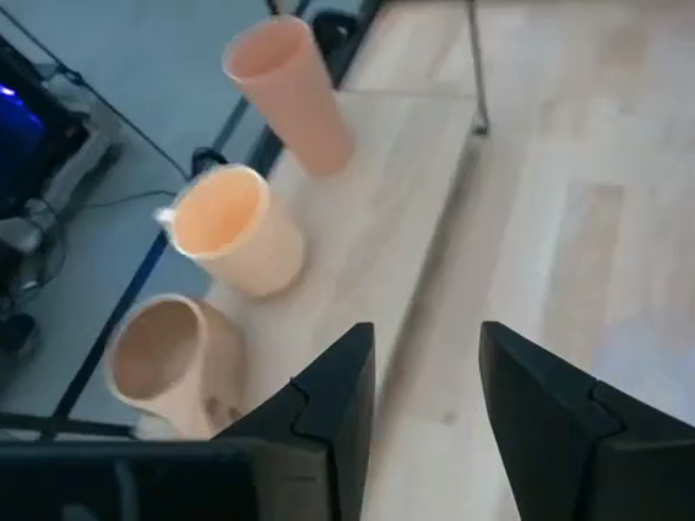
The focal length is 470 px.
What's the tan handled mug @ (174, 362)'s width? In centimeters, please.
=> About 11.2 centimeters across.
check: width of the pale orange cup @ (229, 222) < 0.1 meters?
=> yes
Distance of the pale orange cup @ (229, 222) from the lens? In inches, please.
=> Looks like 15.4 inches.
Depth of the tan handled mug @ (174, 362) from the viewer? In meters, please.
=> It's roughly 0.396 meters from the lens.
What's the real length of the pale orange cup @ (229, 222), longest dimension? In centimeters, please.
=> close to 11.1 centimeters
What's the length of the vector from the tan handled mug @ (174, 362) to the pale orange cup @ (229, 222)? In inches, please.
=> I'd say 5.1 inches.
